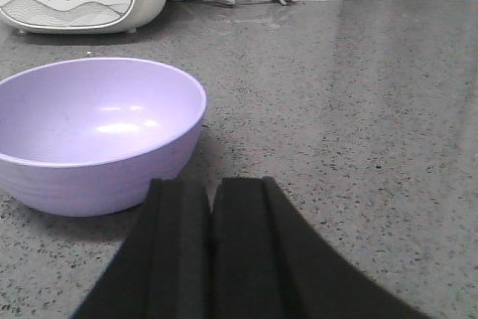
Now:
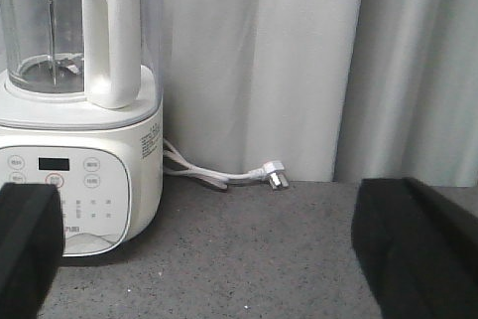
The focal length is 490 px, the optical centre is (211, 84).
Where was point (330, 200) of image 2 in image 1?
[341, 9]
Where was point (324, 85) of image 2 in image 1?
out of view
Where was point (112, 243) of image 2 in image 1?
[120, 14]
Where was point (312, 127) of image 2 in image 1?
out of view
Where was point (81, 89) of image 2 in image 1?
out of view
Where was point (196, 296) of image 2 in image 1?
[208, 59]
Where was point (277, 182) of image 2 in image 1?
out of view
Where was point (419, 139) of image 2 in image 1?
out of view
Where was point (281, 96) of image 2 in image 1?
out of view
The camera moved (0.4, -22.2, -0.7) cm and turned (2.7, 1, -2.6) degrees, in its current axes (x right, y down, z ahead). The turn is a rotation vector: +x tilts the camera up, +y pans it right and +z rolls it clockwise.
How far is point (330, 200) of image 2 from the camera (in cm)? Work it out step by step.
In image 1: (341, 9)
Lens distortion: small
Corrected for the turn = (341, 9) rotated by (-2.7, -1, 2.6) degrees = (334, 38)
Disparity in y = 38 - 200 = -162 px
Pixels from centre = 38 - 84 = -46 px
Depth = (focal length · move down - pixels from centre · move ahead) / disparity = (490 · (-22.2) - (-46) · (-0.7)) / (-162) = (-10878 - 32.2) / (-162) = -10910.2 / (-162) = 67.3 cm
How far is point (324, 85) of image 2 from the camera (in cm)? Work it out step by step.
In image 1: out of view, so can't triangulate
Depth ≈ 67.1 cm
